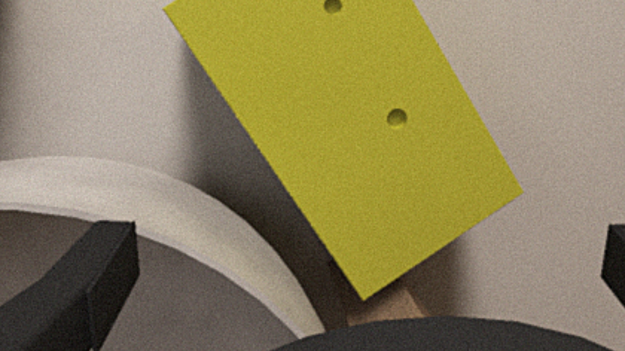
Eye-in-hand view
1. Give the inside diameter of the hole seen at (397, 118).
0.3 inches
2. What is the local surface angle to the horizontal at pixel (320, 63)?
0 degrees
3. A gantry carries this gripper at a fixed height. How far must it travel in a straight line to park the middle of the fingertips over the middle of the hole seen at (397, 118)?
1.2 inches
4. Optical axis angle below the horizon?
73 degrees
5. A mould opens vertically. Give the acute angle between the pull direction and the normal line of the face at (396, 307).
90 degrees
